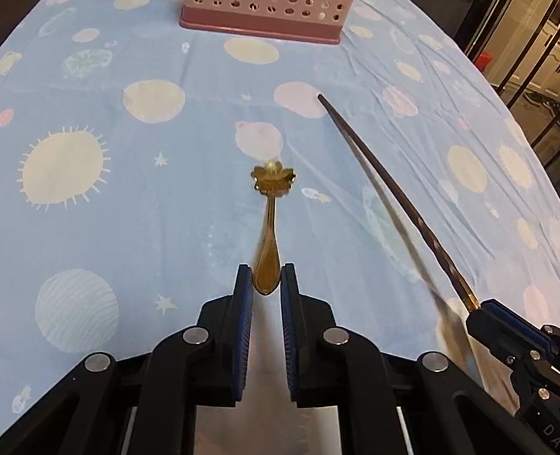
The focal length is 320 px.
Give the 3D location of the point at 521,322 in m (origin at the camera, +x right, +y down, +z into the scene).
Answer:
(0.140, 0.060, 0.143)

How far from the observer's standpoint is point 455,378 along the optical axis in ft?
0.20

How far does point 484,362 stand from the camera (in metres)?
0.18

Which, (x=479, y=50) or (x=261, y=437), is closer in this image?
(x=261, y=437)

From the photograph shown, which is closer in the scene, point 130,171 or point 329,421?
point 329,421

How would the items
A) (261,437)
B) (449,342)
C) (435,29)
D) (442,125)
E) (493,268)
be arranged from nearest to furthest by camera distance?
(261,437)
(449,342)
(493,268)
(442,125)
(435,29)

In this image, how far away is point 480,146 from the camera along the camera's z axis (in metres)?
0.30

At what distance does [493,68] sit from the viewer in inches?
69.54

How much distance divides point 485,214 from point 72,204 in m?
0.32

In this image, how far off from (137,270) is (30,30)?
1.068ft

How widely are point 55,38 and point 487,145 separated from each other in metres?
0.49

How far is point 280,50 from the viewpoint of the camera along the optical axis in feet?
0.95

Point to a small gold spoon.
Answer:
[271, 227]

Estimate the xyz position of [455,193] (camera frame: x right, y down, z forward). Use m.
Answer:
(0.152, -0.026, 0.249)

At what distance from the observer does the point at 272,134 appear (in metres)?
0.23

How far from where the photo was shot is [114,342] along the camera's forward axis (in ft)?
0.46

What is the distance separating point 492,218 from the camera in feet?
0.81

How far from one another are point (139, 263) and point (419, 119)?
280mm
